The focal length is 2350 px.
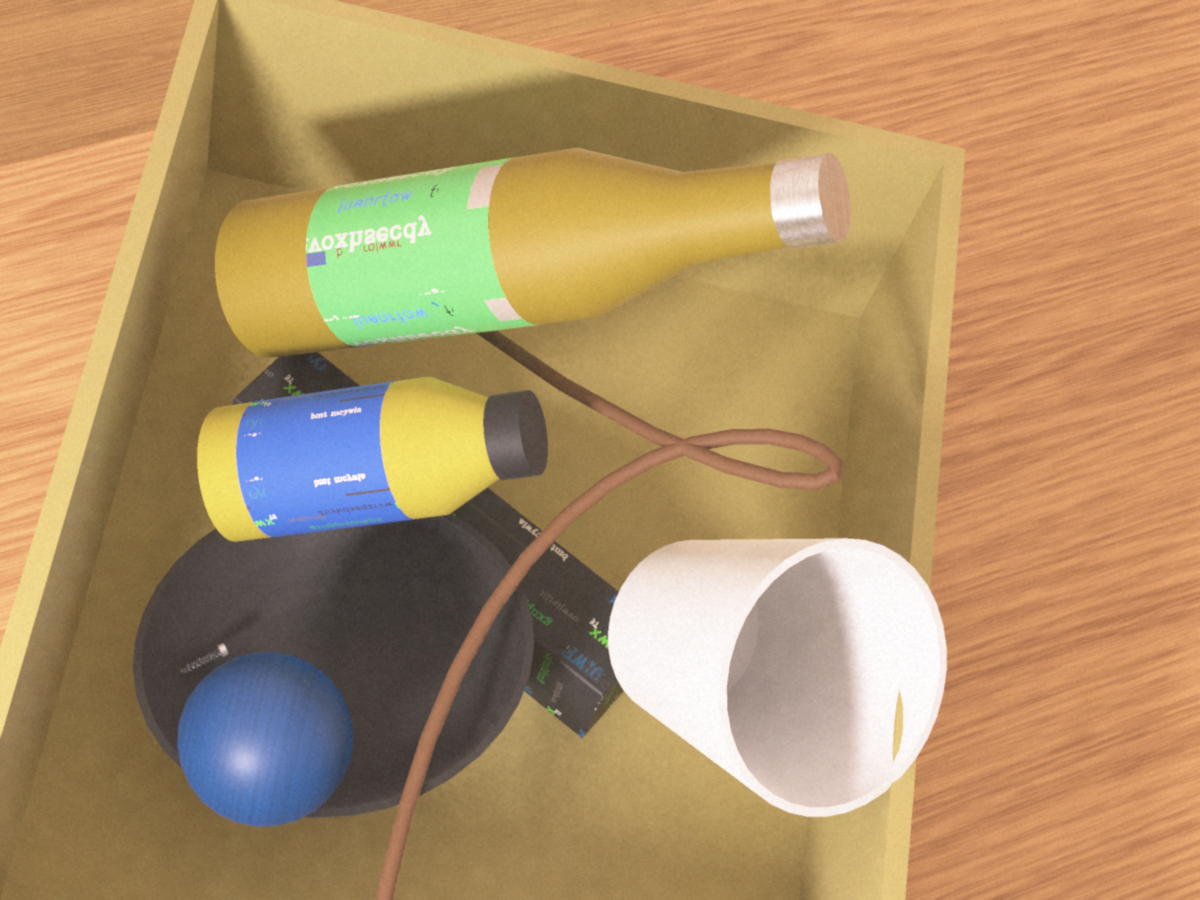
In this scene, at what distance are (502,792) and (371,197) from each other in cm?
22.6

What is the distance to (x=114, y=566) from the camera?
2.924 feet

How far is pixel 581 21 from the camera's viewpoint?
7.224 feet

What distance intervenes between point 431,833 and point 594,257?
0.224m

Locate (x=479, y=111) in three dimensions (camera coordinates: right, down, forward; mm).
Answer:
(-47, -133, 924)

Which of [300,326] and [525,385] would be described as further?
[525,385]

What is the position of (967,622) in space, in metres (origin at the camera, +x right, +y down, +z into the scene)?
(0.149, 0.070, 0.952)

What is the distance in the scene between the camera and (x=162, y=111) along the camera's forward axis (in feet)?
2.797

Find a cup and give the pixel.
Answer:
[785, 662]

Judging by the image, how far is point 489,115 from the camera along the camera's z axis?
92.6 cm

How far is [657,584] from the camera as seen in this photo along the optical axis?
80.1 cm

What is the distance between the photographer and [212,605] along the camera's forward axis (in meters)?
0.856

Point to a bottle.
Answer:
(501, 244)

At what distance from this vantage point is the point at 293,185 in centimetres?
98.5

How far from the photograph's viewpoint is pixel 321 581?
87.3cm

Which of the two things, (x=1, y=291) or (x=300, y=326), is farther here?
(x=1, y=291)

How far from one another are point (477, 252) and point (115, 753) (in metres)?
0.228

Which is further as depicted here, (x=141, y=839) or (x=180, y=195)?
(x=180, y=195)

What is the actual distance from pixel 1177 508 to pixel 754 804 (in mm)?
240
